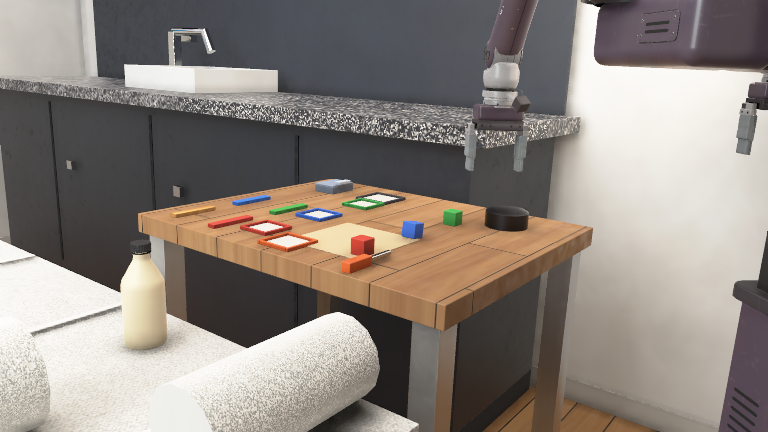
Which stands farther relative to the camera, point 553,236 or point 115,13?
point 115,13

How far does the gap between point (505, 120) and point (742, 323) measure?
2.237 ft

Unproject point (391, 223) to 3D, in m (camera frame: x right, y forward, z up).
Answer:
(0.016, 1.305, -0.016)

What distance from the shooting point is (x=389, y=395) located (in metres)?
1.939

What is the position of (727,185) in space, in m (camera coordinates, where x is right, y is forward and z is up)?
(0.984, 1.799, 0.087)

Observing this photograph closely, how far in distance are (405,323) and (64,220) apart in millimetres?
2006

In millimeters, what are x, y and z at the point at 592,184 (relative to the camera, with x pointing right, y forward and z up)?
(675, 2034, 102)

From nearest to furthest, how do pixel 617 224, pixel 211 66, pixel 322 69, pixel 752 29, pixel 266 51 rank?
1. pixel 752 29
2. pixel 617 224
3. pixel 322 69
4. pixel 266 51
5. pixel 211 66

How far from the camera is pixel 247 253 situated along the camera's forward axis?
3.648 ft

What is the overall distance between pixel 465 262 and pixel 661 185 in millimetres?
1110

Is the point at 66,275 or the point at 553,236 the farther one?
the point at 66,275

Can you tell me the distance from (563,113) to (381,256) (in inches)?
47.07

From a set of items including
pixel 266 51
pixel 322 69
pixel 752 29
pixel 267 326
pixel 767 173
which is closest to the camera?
pixel 752 29

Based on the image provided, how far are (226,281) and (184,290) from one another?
0.997 meters

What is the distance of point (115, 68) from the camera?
3.514 metres

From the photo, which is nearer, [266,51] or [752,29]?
[752,29]

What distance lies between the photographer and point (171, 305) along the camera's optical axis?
1335mm

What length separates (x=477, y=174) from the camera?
65.57 inches

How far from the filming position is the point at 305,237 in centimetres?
115.1

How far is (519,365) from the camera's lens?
84.59 inches

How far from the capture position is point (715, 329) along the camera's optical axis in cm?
188.3

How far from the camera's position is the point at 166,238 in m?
1.257

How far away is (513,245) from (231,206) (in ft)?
2.055
